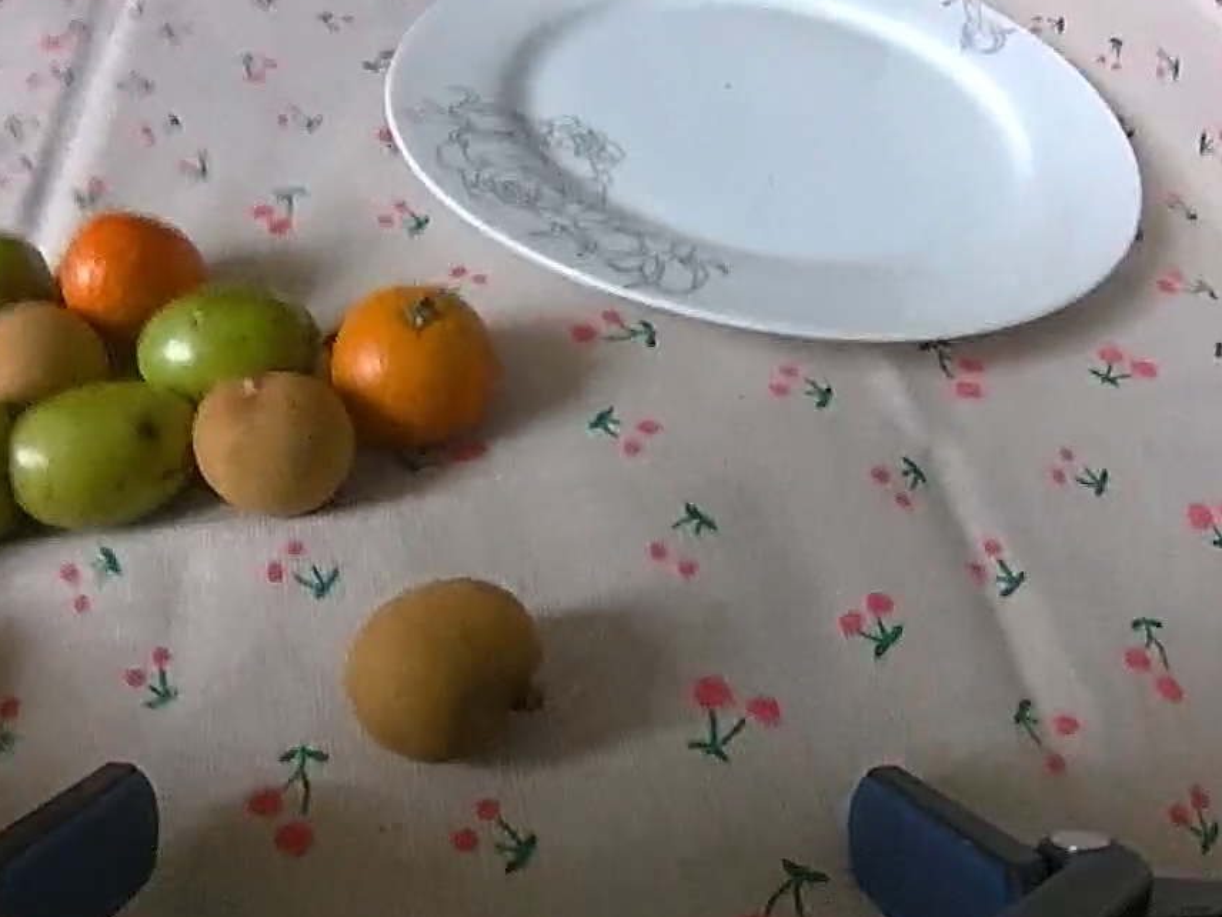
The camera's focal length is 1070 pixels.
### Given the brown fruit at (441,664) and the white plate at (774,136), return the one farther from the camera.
the white plate

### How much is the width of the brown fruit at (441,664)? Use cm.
approx. 3 cm

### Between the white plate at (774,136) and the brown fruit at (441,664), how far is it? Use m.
approx. 0.19 m

